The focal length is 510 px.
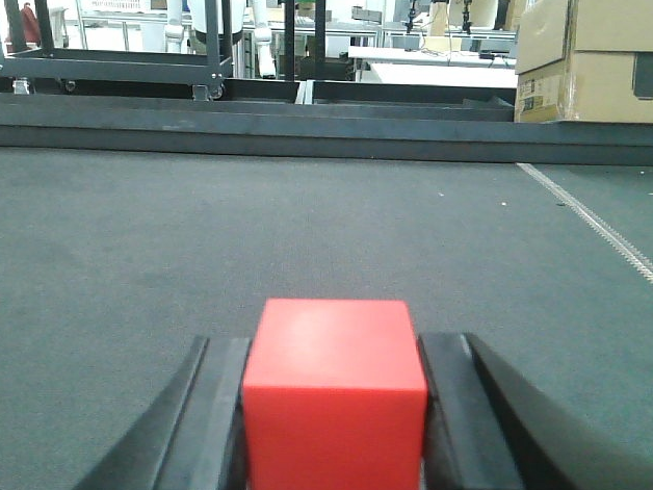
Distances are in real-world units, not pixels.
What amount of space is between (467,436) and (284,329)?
0.132 feet

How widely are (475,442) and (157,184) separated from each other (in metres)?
0.79

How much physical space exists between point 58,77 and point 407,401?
173.8 cm

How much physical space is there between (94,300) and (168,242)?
0.13m

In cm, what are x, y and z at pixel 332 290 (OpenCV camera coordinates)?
(0.6, 4.9, 55.2)

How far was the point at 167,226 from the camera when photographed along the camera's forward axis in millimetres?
678

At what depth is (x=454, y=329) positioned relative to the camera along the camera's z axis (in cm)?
50.0

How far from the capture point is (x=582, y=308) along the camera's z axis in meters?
0.54

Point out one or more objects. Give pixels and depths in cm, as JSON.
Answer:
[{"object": "magnetic block", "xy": [335, 386], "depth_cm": 8.9}]

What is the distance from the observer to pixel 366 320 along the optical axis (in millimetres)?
107

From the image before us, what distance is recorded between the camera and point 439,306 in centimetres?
53.2

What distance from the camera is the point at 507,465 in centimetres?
7.4

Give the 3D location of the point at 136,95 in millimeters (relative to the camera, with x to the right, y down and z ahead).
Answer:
(-599, -474, 1622)

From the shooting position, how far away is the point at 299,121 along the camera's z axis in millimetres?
926

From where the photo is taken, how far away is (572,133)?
36.68 inches

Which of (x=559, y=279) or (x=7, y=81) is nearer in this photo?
(x=559, y=279)

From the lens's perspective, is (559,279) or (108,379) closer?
(108,379)

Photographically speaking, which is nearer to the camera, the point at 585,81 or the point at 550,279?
the point at 550,279
